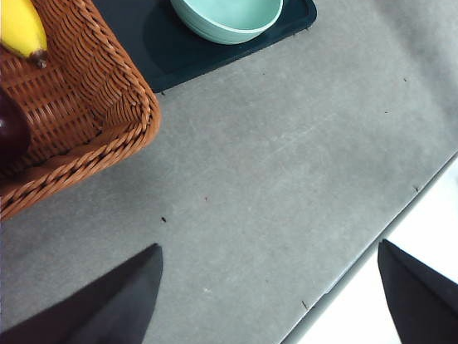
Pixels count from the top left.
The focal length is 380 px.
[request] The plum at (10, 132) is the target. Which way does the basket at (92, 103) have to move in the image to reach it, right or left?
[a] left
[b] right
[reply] a
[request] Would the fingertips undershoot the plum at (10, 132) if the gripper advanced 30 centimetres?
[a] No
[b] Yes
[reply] a
